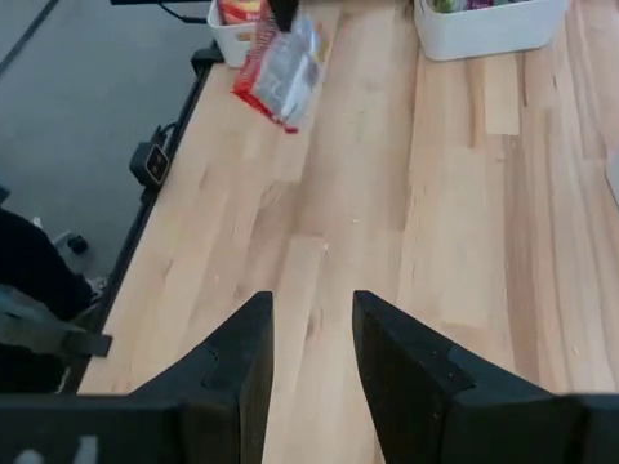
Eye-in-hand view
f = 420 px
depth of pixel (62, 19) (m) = 2.30
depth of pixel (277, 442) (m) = 0.41
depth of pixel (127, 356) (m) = 0.46
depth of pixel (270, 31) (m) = 0.43
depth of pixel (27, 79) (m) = 2.05
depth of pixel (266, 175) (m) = 0.57
